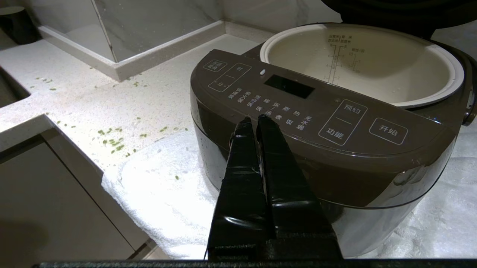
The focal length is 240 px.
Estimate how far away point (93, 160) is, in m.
0.42
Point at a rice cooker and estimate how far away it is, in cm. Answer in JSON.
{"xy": [320, 123], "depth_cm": 17.4}
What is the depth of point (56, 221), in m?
0.67
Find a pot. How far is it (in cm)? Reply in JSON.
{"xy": [372, 56], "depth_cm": 38.5}
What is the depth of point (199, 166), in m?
0.39
